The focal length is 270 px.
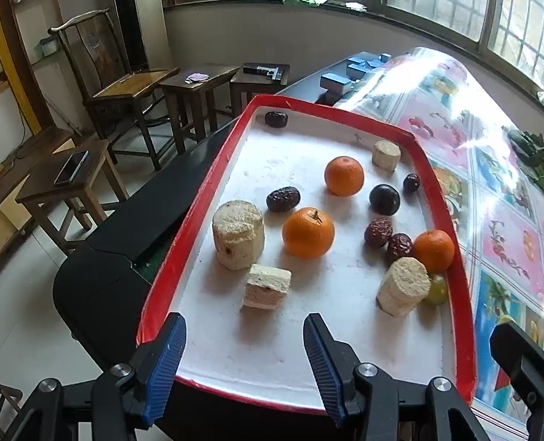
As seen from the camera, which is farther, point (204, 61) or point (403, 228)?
point (204, 61)

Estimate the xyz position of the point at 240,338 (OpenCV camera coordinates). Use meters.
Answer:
(-0.018, 0.070, 0.147)

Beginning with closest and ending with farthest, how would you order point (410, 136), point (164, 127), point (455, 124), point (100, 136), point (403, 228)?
point (403, 228) < point (410, 136) < point (455, 124) < point (100, 136) < point (164, 127)

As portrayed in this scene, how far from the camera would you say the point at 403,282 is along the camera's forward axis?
0.144 m

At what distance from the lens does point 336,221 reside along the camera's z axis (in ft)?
0.701

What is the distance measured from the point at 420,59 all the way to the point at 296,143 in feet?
1.447

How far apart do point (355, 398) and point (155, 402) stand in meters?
0.063

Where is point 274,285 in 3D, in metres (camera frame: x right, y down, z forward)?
(0.002, 0.036, 0.144)

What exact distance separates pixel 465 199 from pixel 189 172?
1.050 feet

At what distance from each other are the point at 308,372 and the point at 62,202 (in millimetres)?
1611

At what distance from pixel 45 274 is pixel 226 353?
1.321 meters

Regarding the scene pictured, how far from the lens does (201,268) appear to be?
17.6 cm

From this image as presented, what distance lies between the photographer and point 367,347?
14.9 centimetres

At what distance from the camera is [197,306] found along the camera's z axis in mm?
158

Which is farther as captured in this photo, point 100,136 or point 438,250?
point 100,136

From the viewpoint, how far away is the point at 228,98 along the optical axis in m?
1.572

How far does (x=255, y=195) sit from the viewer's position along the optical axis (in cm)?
22.4

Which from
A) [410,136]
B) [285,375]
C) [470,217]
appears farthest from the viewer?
[410,136]

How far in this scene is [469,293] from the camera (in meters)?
0.149

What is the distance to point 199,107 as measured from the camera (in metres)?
1.152

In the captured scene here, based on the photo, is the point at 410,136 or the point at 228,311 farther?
the point at 410,136

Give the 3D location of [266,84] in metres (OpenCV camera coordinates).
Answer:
(-0.010, -0.607, 1.083)

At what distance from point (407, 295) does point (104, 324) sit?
0.201 meters
